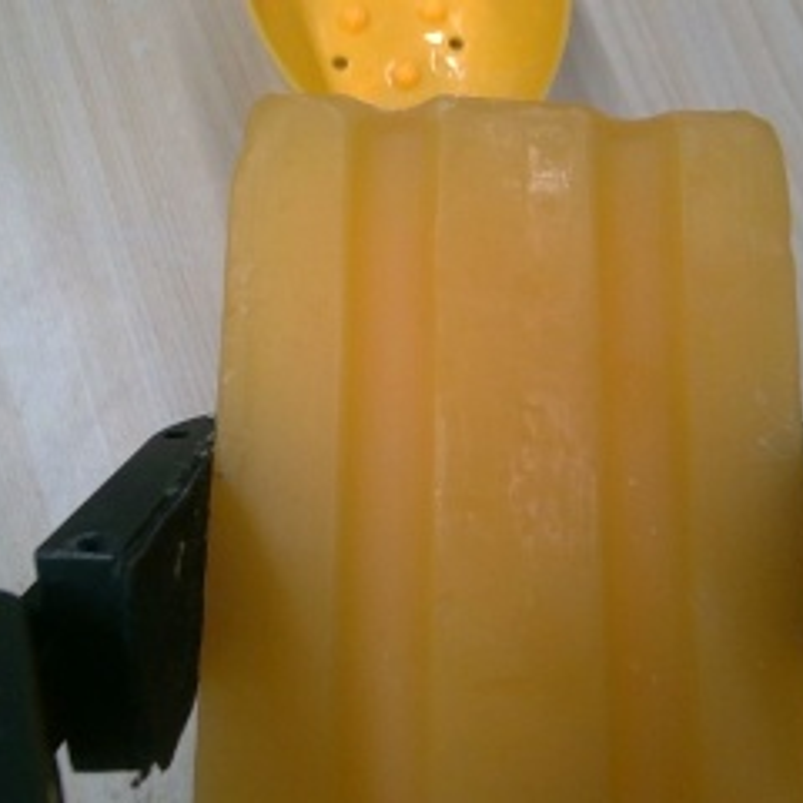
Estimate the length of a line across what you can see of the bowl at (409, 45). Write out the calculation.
Physical span ~ 8.0 cm
Edge pixels: (272, 55), (560, 55)
Apparent span = 560 - 272 = 288 px
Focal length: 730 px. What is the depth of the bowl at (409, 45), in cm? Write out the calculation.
Distance from the camera = focal length * physical span / apparent span = 730 * 8.0 / 288 = 20.3 cm
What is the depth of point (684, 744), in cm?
7.5
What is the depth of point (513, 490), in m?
0.078
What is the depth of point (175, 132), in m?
0.210
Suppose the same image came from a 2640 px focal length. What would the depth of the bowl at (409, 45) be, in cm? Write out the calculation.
Distance from the camera = focal length * physical span / apparent span = 2640 * 8.0 / 288 = 73.3 cm
